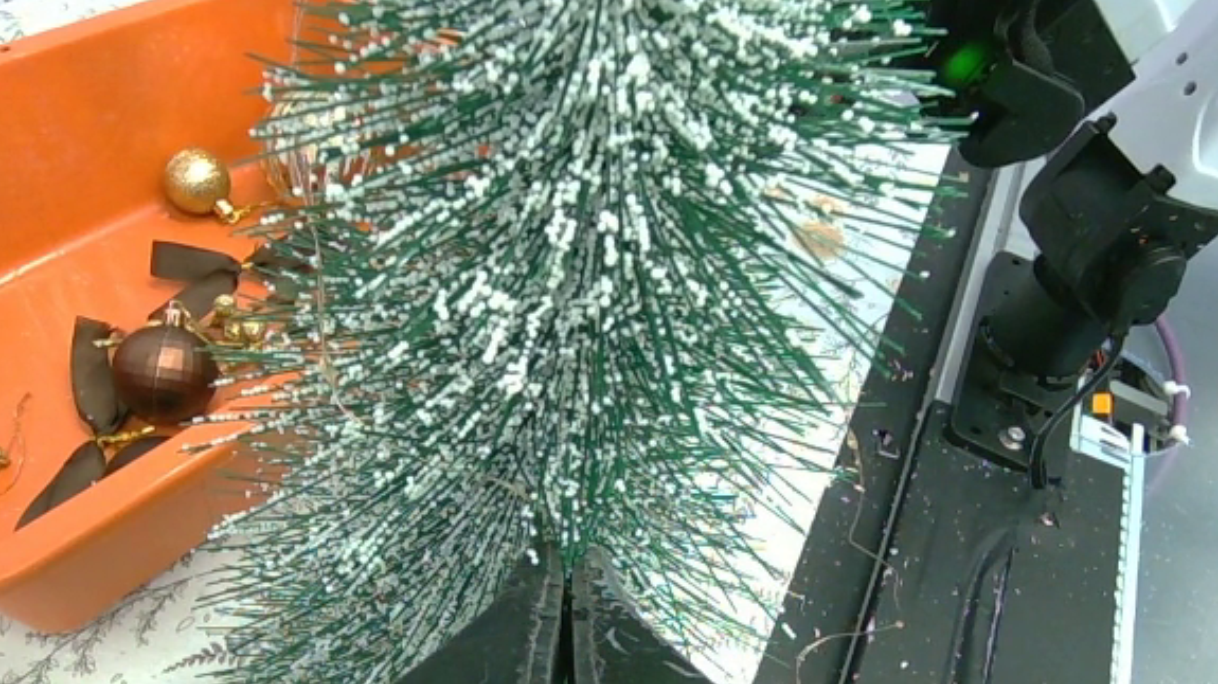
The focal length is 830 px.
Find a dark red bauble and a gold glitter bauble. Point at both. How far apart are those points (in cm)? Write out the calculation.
Dark red bauble: pixel (164, 367), depth ≈ 38.9 cm
Gold glitter bauble: pixel (198, 185), depth ≈ 48.7 cm
Difference in the image plane ≈ 12.3 cm
Depth difference = 48.7 − 38.9 = 9.8 cm
Total distance = √(difference in the image plane² + depth difference²) = √(12.3² + 9.8²) = 15.7 cm
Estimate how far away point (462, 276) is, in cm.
12.5
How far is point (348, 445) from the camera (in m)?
0.153
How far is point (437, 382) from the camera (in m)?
0.137
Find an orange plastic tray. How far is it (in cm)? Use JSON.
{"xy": [37, 142], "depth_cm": 43.9}
